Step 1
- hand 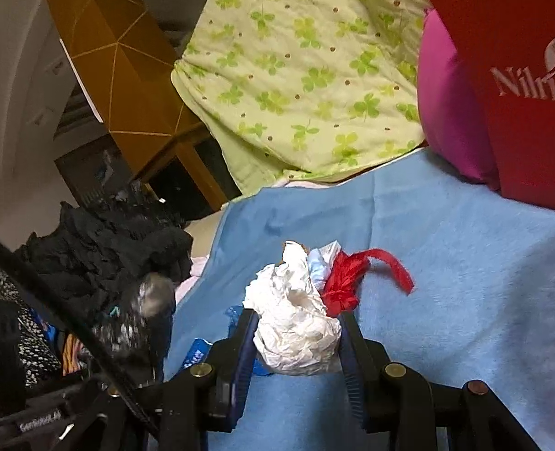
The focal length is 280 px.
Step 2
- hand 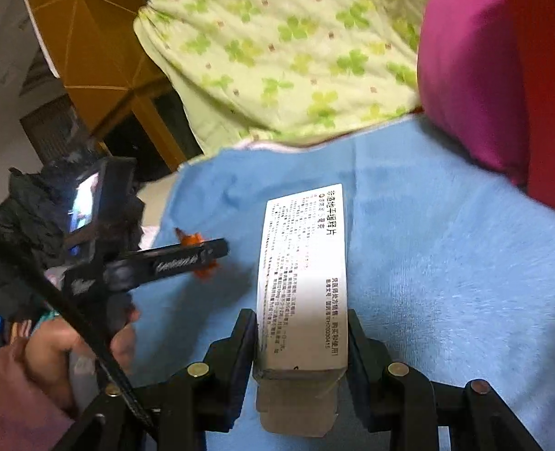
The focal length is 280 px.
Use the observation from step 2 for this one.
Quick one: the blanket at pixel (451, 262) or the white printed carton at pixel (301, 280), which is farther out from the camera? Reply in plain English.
the blanket
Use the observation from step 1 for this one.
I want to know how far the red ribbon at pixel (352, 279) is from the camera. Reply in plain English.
Estimated at 12.7 in.
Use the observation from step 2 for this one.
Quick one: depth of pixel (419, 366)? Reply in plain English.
Somewhere near 6.5 in.
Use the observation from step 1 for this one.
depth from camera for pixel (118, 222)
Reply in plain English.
About 34.9 in from the camera.
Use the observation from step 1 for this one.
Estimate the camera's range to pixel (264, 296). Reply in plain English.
Pixel (264, 296) sits about 5.1 in away.
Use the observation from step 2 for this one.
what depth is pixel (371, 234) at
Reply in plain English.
Somewhere near 12.0 in.
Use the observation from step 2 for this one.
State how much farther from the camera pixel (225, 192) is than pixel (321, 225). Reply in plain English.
Just about 20.1 in.
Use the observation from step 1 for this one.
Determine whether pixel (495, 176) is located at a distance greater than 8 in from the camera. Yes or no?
Yes
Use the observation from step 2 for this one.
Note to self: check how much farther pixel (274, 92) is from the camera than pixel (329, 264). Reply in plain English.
26.9 in.
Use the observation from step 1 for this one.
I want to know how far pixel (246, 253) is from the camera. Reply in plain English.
I'd say 28.4 in.
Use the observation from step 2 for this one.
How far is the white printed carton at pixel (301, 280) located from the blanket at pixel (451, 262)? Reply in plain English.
Looks like 7.3 in.
